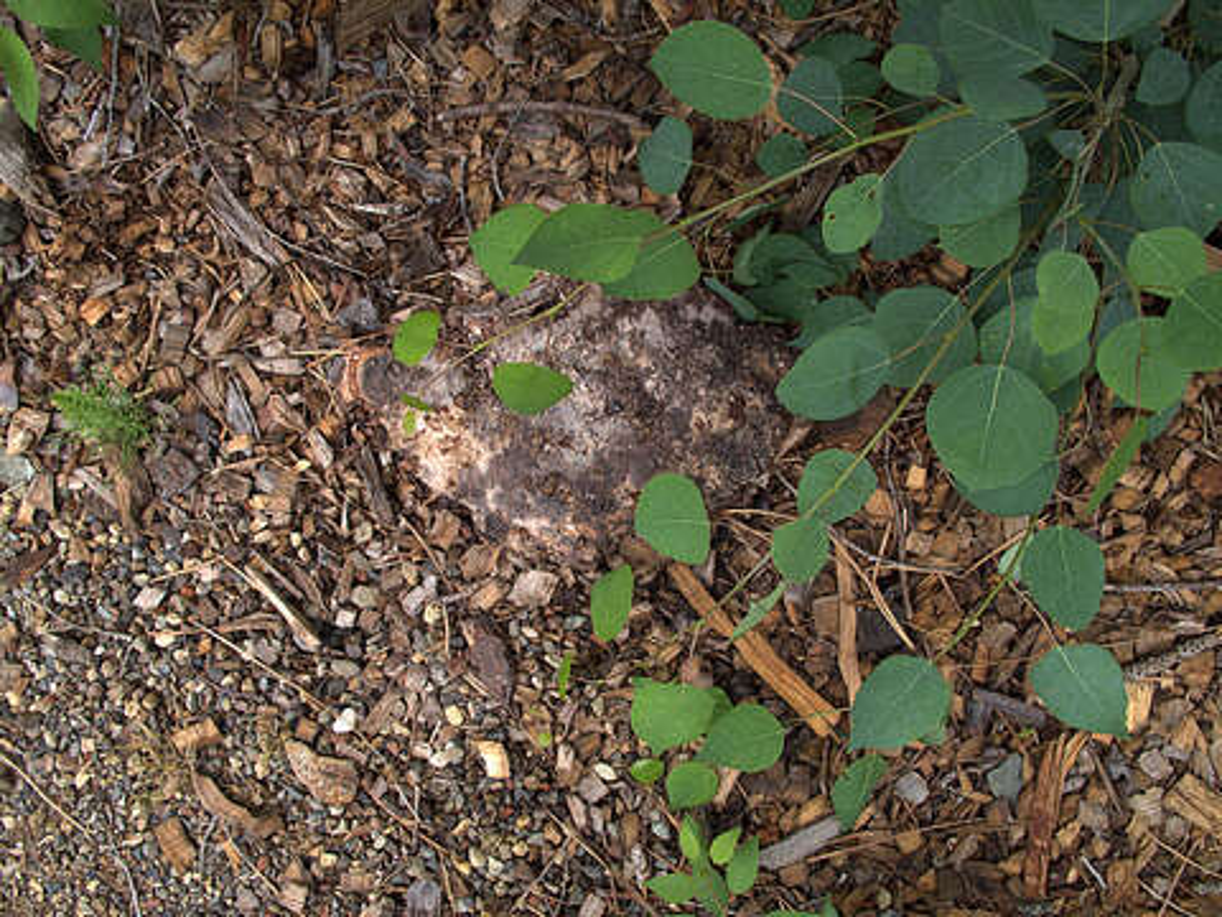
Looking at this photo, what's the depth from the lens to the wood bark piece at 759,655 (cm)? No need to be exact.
60 centimeters

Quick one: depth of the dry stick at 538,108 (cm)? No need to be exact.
58 centimeters

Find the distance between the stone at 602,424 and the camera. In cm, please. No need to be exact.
58 centimeters

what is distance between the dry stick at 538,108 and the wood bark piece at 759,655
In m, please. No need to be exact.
0.27 meters

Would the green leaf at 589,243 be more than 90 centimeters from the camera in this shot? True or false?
false

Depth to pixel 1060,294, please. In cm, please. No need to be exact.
44 centimeters

